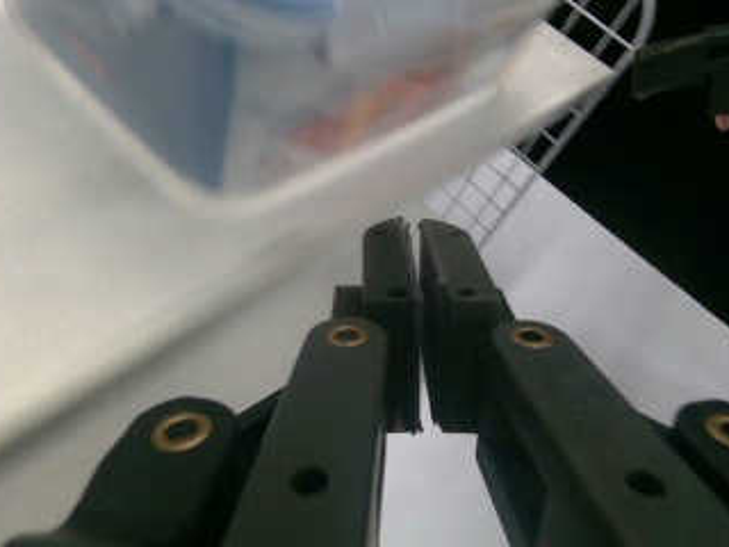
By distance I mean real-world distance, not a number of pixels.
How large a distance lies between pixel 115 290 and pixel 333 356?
0.071 meters

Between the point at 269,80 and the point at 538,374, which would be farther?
the point at 269,80

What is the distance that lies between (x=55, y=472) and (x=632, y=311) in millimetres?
497

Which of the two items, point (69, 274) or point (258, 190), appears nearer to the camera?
point (69, 274)

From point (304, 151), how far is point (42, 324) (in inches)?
3.14

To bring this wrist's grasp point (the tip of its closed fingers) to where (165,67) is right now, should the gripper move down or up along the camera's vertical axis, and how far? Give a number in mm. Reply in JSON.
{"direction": "up", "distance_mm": 42}

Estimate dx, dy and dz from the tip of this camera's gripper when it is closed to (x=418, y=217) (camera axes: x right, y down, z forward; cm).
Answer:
(4.2, -4.7, 35.2)

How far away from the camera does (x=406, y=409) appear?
8.7cm

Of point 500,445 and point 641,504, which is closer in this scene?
point 641,504

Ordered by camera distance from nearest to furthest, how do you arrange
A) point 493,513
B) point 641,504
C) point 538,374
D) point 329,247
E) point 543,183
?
point 641,504 < point 538,374 < point 329,247 < point 493,513 < point 543,183

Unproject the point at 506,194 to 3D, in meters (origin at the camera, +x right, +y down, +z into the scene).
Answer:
(0.158, -0.087, 0.544)

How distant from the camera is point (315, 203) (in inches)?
6.16

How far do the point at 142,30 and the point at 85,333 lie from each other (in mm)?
68

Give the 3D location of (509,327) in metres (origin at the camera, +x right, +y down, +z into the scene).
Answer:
(0.023, 0.009, 0.079)

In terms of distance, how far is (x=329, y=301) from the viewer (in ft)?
1.200

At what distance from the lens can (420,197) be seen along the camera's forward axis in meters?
0.185

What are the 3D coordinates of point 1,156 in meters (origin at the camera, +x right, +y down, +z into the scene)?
(-0.094, -0.031, 0.130)

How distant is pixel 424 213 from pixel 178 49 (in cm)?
37.6

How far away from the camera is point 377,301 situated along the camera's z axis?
86mm

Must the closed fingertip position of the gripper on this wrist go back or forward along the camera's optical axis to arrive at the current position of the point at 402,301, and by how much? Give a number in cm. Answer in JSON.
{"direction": "back", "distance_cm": 2.2}

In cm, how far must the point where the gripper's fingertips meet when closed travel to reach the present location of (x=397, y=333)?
2.6

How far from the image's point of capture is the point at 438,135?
200 mm

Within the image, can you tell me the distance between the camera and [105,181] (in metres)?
0.135

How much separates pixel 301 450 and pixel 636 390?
1.514 ft

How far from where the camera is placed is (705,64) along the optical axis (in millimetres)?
250

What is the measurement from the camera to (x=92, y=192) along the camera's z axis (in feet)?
0.433

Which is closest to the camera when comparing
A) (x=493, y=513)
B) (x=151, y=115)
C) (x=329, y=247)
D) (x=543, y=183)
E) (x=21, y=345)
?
(x=21, y=345)
